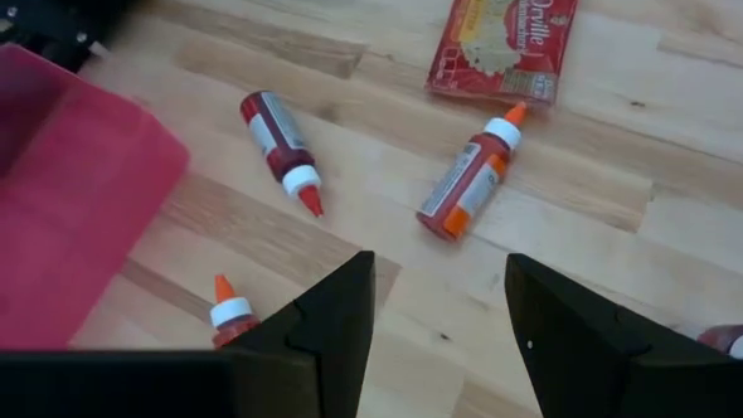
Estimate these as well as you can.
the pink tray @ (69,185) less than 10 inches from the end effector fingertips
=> nope
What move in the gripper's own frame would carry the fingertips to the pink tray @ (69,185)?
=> left 12.8 inches, then down 2.6 inches, then forward 10.5 inches
